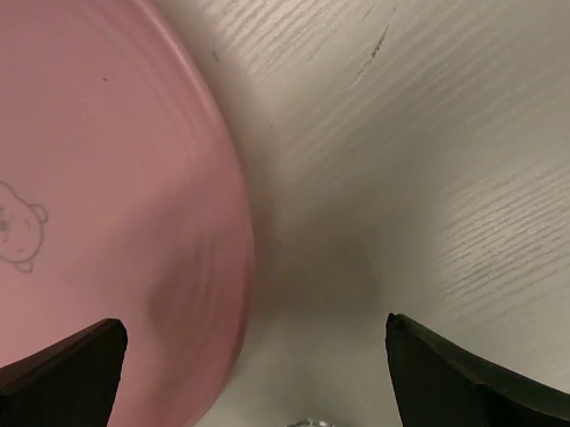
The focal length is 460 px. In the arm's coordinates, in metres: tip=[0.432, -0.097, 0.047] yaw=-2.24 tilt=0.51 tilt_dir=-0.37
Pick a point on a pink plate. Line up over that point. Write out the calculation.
Pink plate: at (71, 193)
Where the gripper would land: (265, 298)
Gap right in the picture ≈ -0.067 m
Gap up in the picture ≈ 0.040 m
Picture right, in the arm's axes = (cos(yaw), sin(yaw)) = (cos(-2.24), sin(-2.24)) = (-0.620, -0.784)
Picture up, in the arm's axes = (-sin(yaw), cos(yaw)) = (0.784, -0.620)
Move = gap right × picture right + gap up × picture up = -0.067 × (-0.620, -0.784) + 0.040 × (0.784, -0.620) = (0.073, 0.028) m
New position = tip + move = (0.432, -0.097) + (0.073, 0.028) = (0.505, -0.069) m
Distance to move = √(0.073² + 0.028²) = 0.078 m
Already lined up (within 0.02 m)? 0.078 ≥ 0.02, so no
